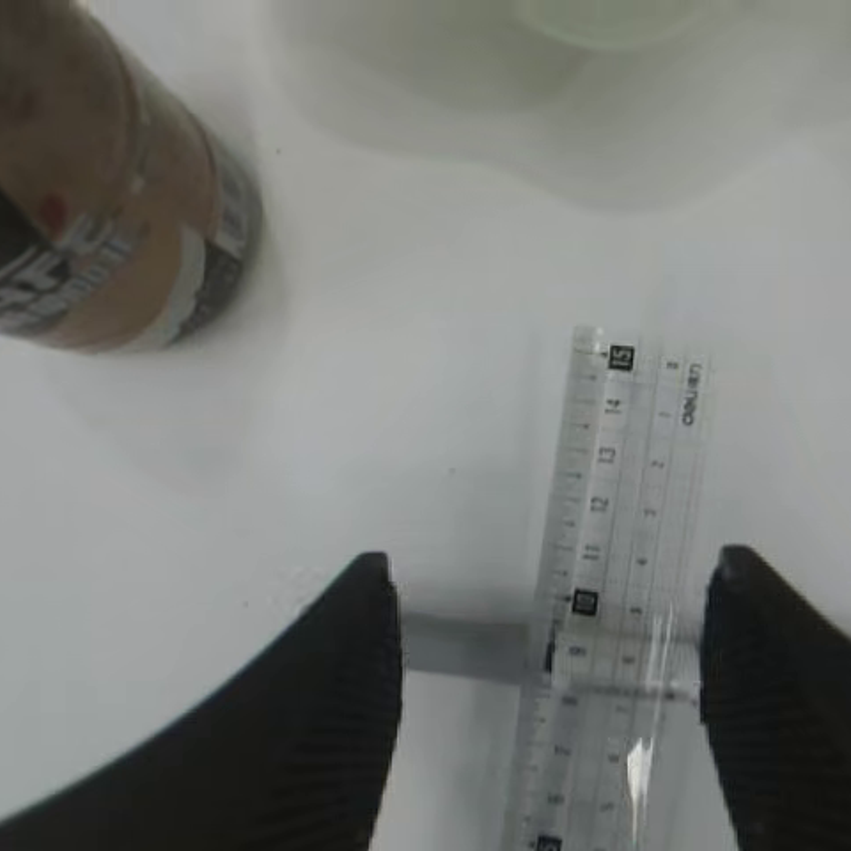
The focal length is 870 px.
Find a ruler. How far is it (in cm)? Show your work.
Pixel: (612, 660)
Edges: (537, 587), (679, 607)
Size in pixels = sqrt((679 - 537)^2 + (607 - 587)^2) = 143 px
Real size: about 3.0 cm
Depth = focal length * real size / size in pixels = 870 * 3.0 / 143 = 18.3 cm
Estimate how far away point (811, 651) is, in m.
0.089
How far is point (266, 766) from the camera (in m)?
0.070
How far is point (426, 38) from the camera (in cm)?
20.1
